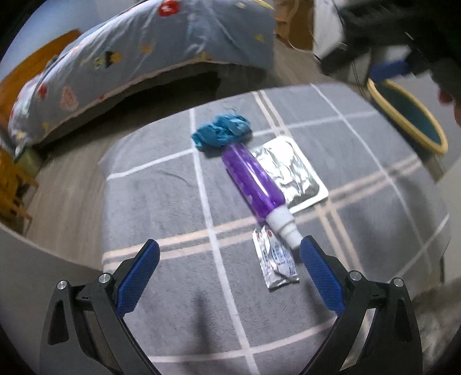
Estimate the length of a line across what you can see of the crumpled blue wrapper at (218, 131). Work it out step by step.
Physical span ≈ 7.8 cm
Edge pixels: (193, 140), (248, 121)
Apparent span = √((248 - 193)² + (140 - 121)²) = 58 px
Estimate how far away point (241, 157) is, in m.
0.18
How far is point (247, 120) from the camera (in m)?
0.23
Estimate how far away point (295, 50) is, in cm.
103.7
